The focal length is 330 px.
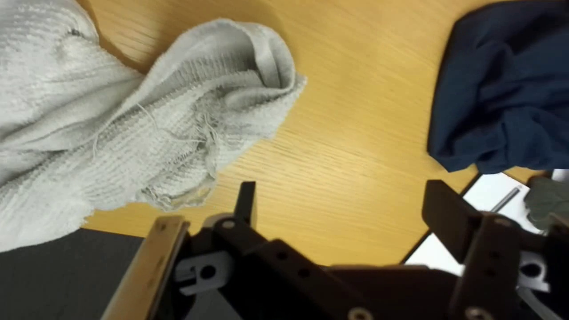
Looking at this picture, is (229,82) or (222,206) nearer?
(229,82)

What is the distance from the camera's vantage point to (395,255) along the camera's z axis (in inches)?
18.35

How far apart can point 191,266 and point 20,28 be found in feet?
0.71

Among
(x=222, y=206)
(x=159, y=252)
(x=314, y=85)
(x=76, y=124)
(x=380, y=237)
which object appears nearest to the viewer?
(x=159, y=252)

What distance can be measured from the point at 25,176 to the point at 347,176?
29.3 cm

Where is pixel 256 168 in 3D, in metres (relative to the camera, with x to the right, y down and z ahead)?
(-0.029, 0.007, 0.331)

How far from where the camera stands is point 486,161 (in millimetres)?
382

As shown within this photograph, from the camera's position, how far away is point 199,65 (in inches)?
10.22

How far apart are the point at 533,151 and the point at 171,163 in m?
0.38

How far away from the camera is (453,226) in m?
0.14

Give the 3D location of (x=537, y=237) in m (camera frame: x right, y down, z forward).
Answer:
(0.091, 0.028, 0.118)

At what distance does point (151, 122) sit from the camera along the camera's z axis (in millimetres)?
245

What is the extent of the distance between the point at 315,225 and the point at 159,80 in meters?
0.24

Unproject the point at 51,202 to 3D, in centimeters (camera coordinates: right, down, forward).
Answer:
(-17.9, 3.1, 25.0)

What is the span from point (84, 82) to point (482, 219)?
0.27 m

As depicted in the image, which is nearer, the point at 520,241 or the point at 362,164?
the point at 520,241

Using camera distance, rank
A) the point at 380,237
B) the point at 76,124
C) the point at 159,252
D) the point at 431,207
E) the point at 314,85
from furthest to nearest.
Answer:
1. the point at 380,237
2. the point at 314,85
3. the point at 76,124
4. the point at 431,207
5. the point at 159,252

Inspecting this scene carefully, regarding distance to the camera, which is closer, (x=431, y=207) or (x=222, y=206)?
(x=431, y=207)

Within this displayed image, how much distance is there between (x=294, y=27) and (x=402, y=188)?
0.785 ft

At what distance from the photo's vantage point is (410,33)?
301 mm

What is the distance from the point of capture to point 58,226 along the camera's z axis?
0.872 feet

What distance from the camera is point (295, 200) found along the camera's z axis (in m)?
0.37

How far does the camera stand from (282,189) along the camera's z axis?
354 mm
